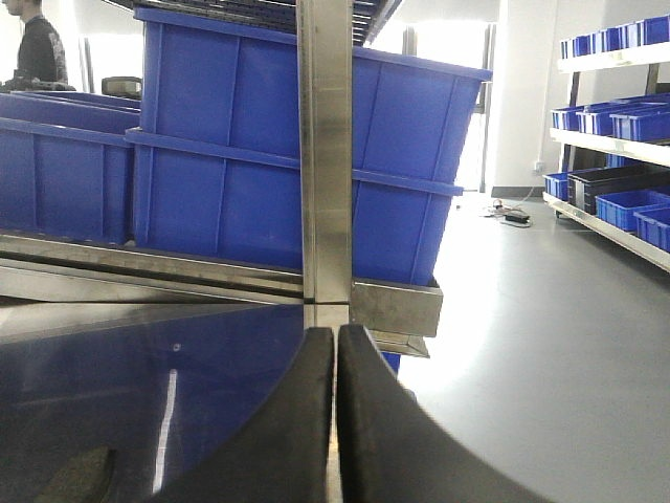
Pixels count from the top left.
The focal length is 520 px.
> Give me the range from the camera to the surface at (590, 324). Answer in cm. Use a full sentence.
The distance from the camera to the surface at (590, 324) is 244.7 centimeters.
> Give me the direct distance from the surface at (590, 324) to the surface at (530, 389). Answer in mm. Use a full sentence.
The distance of the surface at (590, 324) from the surface at (530, 389) is about 712 millimeters.
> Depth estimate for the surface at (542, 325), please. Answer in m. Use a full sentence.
Relative to the camera, the surface at (542, 325) sits at a depth of 2.442 meters.
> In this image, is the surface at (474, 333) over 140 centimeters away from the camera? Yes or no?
Yes
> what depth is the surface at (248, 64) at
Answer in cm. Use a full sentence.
Measured from the camera, the surface at (248, 64) is 67.9 centimeters away.
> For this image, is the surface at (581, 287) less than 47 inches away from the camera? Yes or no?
No
